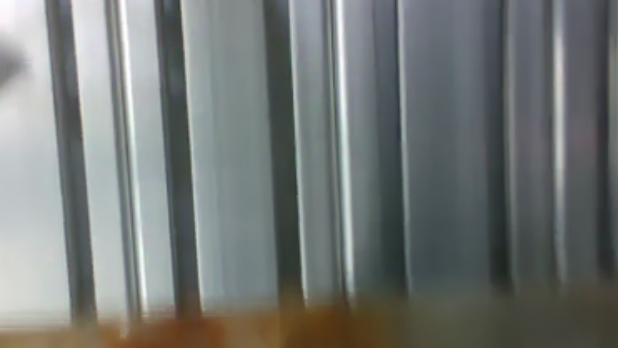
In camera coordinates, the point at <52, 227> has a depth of 280 mm.
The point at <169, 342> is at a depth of 284 mm.
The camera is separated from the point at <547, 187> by 289 mm.
